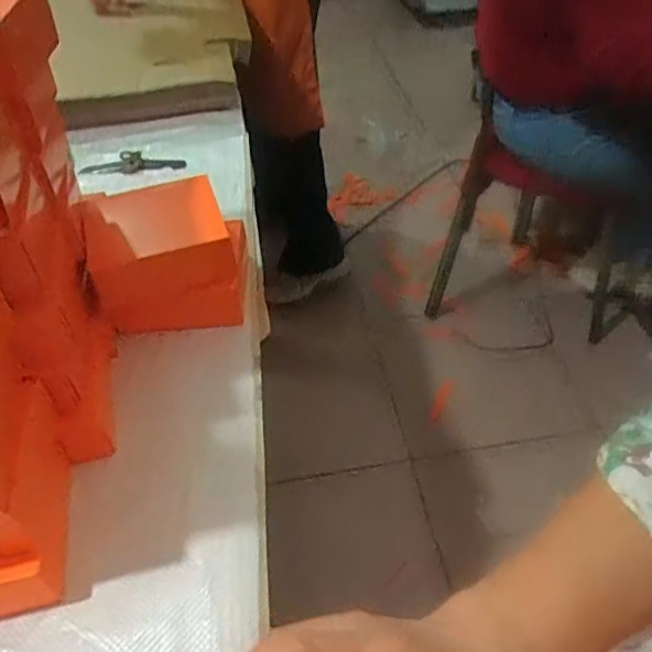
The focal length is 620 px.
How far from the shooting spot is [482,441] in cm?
121.9

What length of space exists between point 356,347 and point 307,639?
3.716 ft

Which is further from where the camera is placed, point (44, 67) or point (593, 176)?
point (593, 176)

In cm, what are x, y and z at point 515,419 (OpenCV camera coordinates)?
(38.2, 18.7, 125.3)

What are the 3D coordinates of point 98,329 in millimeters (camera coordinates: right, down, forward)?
(-207, 4, 568)

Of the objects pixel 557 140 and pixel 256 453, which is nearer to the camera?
pixel 256 453

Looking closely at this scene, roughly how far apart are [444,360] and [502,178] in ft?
1.273

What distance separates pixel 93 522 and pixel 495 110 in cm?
86.2

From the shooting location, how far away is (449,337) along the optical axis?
1469 mm

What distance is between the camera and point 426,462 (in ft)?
3.929

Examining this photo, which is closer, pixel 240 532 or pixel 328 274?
pixel 240 532

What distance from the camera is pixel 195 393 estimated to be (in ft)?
1.845

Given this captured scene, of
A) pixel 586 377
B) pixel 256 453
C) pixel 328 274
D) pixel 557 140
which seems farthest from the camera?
pixel 328 274

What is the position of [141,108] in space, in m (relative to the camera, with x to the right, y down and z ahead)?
(-0.244, -0.288, 0.825)

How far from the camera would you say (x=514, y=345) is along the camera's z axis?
1.463m

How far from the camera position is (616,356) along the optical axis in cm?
129.2

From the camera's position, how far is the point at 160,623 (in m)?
0.421

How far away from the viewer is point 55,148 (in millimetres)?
567

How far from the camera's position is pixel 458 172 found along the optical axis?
159.7cm

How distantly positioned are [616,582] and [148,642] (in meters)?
0.294

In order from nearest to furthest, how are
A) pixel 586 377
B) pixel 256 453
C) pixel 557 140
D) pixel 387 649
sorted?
1. pixel 387 649
2. pixel 256 453
3. pixel 557 140
4. pixel 586 377

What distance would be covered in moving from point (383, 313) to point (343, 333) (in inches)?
5.95

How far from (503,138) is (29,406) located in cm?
89.2
